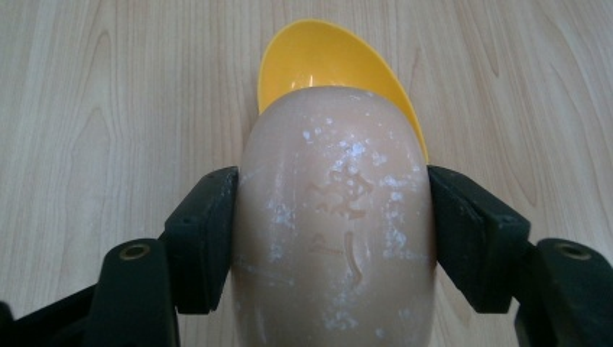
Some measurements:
From the viewpoint of this photo, the pale pink oval soap bar at pixel 333,217 is 2.7 inches away.
A string stretched from the yellow bowl at pixel 318,65 to the pale pink oval soap bar at pixel 333,217 would measure 6.3 inches.
By my estimate, the yellow bowl at pixel 318,65 is 8.1 inches from the camera.
The camera sees pixel 612,204 at a depth of 8.6 inches.
